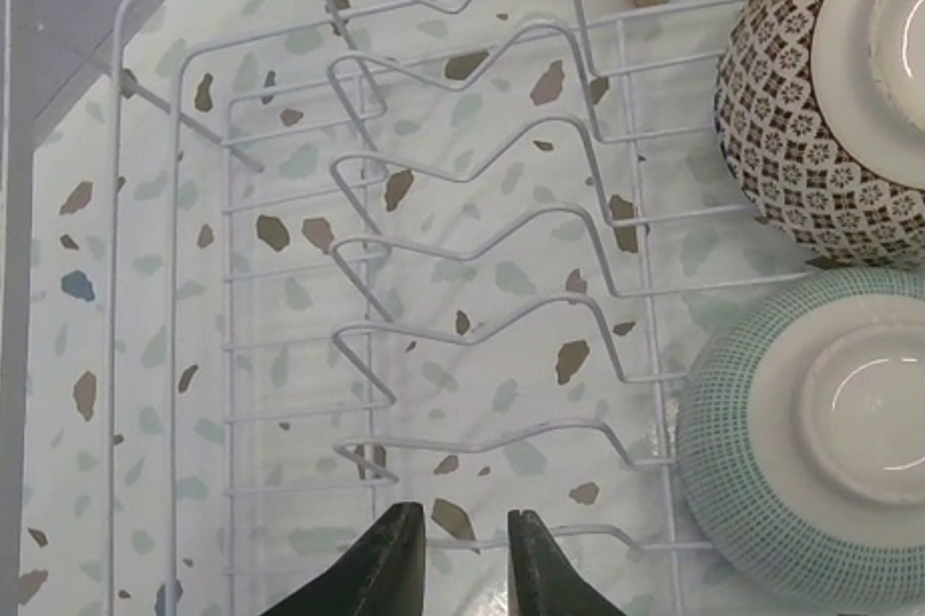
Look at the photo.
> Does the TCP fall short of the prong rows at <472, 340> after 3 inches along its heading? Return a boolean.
true
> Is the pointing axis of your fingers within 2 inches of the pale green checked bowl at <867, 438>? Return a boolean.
false
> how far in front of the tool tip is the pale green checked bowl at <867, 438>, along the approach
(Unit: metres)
0.046
